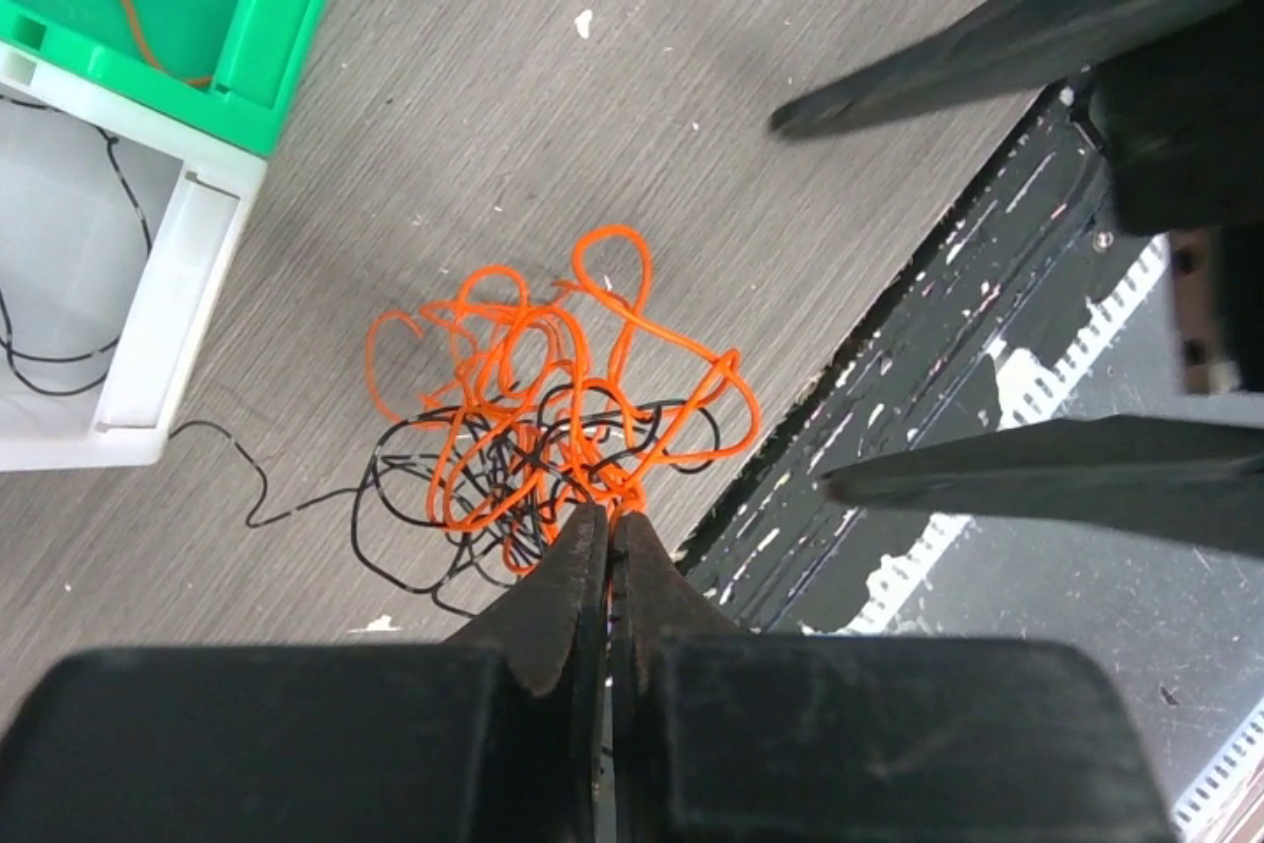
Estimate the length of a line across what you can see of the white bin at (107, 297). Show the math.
True size ≈ 12.2 cm
Edge pixels: (69, 74), (69, 466)
Size in pixels = 466 - 74 = 392 px
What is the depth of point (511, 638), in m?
0.082
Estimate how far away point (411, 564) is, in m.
0.352
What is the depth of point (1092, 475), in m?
0.128
